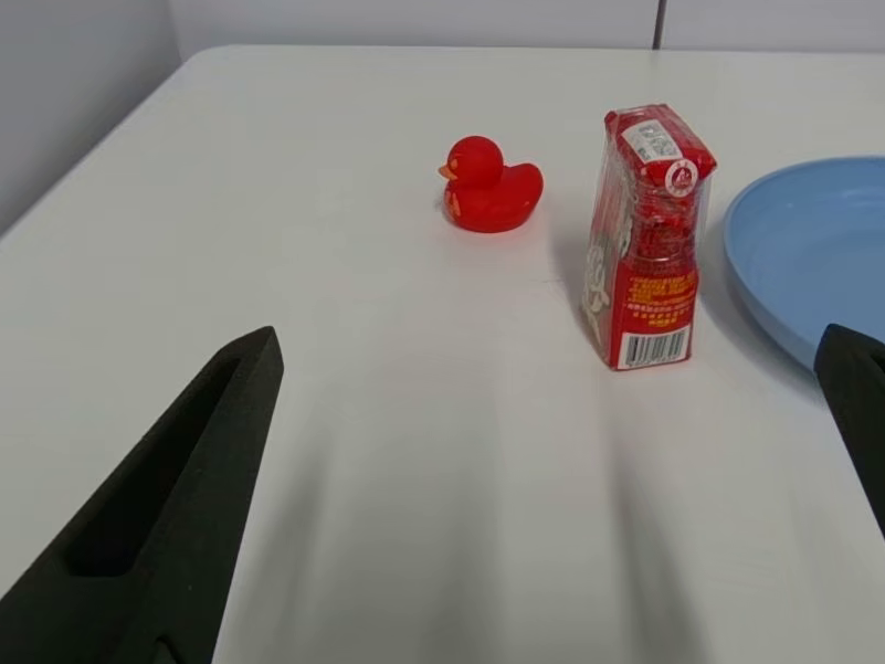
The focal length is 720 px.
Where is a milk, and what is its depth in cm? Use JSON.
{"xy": [648, 240], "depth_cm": 24.6}
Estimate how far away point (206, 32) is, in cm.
58.0
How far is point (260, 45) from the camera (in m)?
0.581
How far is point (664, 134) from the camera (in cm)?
24.2
